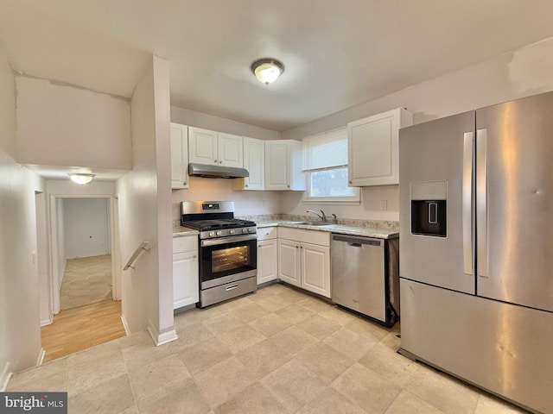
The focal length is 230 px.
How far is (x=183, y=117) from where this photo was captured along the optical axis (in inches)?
126

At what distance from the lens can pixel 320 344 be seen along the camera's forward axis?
2041mm

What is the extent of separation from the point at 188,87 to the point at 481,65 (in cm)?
292

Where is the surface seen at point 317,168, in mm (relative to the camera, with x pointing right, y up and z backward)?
(645, 604, -3656)

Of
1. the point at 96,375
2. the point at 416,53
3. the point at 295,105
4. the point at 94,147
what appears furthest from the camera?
the point at 295,105

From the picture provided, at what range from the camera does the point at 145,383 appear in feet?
5.26

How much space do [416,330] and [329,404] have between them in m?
0.89

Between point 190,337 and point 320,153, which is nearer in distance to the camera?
point 190,337

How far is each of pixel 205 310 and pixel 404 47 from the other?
3.24 m

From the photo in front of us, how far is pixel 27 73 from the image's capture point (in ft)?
7.15

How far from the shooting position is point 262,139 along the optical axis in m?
4.08

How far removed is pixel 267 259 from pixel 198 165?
1.58 meters

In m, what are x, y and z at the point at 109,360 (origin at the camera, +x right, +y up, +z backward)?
(-1.31, -1.20, -1.82)

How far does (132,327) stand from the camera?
3.04m

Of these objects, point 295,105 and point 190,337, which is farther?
point 295,105

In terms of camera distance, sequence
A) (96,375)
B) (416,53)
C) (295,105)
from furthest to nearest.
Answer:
(295,105)
(416,53)
(96,375)

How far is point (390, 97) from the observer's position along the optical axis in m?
2.82

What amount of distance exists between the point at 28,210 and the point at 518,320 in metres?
4.29

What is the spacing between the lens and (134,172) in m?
2.67

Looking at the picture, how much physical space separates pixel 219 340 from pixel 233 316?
0.43 metres

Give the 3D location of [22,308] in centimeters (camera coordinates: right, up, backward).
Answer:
(-236, -94, -216)

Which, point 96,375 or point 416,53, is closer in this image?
point 96,375

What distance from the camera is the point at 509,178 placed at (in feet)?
4.57
